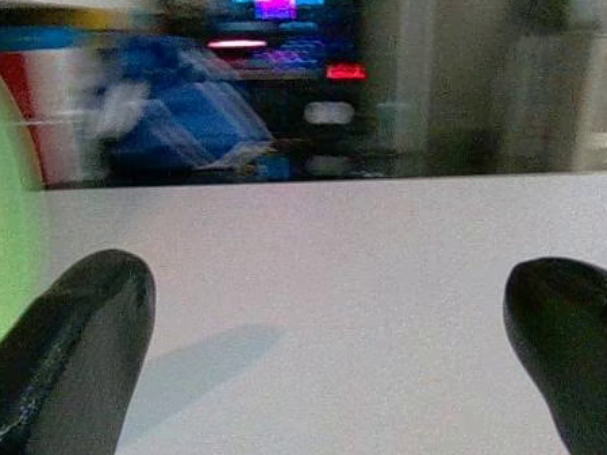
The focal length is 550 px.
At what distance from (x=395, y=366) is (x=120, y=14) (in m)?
0.841

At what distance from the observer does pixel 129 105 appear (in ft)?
2.818

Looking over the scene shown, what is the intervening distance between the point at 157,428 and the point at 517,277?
0.796ft

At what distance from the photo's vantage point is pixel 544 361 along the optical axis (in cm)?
9.4

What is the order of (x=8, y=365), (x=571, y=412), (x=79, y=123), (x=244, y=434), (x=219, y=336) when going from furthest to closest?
(x=79, y=123)
(x=219, y=336)
(x=244, y=434)
(x=571, y=412)
(x=8, y=365)

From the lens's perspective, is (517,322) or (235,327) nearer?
(517,322)

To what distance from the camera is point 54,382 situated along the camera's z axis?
0.205 feet

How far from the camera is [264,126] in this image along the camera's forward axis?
1.052 meters

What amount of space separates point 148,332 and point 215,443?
0.196 m

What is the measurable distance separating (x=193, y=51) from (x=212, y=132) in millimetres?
147

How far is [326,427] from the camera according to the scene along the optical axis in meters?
0.286

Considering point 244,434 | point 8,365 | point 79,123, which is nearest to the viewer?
point 8,365

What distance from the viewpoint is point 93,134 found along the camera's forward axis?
850mm

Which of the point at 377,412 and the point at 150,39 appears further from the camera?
the point at 150,39

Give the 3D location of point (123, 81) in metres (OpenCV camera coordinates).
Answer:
(-0.286, -0.232, 0.862)

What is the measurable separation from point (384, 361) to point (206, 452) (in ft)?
0.411

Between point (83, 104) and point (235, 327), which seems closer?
point (235, 327)

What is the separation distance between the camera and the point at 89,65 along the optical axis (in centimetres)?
90.1

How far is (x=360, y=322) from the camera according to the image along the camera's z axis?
1.280 ft

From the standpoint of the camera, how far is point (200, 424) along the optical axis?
0.957 feet

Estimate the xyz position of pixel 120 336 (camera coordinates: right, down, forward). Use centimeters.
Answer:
(-2.9, 1.7, 8.6)

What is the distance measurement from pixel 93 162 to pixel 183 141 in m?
0.147

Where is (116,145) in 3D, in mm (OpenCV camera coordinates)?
(-294, -130, 855)
